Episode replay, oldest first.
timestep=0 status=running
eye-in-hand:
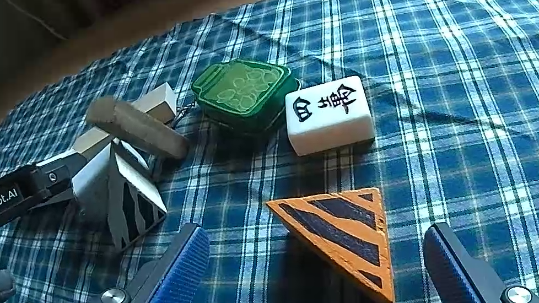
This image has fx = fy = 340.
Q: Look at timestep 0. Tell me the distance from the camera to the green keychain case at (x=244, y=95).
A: Roughly 0.175 meters
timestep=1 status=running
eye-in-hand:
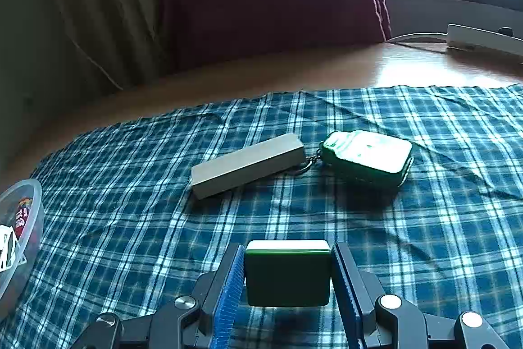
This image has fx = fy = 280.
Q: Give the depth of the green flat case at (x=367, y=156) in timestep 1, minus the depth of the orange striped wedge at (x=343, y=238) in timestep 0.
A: 0.077 meters
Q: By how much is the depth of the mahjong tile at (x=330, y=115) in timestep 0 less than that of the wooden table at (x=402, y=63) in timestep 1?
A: 0.187 meters
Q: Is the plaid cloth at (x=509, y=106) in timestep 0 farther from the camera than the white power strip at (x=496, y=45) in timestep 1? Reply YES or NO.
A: NO
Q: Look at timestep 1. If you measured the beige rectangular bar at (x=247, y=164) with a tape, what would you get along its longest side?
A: Roughly 0.090 meters
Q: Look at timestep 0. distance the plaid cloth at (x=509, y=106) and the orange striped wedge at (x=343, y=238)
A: Roughly 0.110 meters
